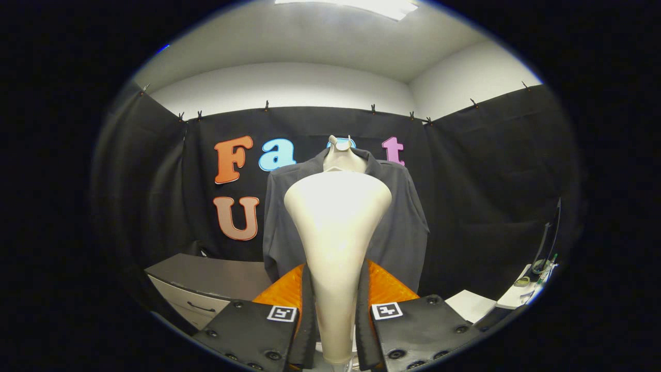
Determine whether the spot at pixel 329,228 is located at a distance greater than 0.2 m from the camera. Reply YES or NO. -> NO.
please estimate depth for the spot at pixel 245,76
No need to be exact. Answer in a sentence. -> The depth of the spot at pixel 245,76 is 1.06 m.
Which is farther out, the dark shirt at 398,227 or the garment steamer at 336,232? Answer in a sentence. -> Of the dark shirt at 398,227 and the garment steamer at 336,232, the camera is farther from the dark shirt.
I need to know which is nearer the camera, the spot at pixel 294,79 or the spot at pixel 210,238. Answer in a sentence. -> In the comparison between the spot at pixel 294,79 and the spot at pixel 210,238, the closer to the camera is the spot at pixel 210,238.
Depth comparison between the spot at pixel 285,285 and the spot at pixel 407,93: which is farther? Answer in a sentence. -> Checking the spot at pixel 285,285 against the spot at pixel 407,93, the farther from the camera turns out to be the spot at pixel 407,93.
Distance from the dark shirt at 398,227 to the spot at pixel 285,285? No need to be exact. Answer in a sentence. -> distance from the spot at pixel 285,285 to the dark shirt at 398,227 is roughly 0.38 m
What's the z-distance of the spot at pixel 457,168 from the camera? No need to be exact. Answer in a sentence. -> The distance between the lens and the spot at pixel 457,168 is 1.08 m.
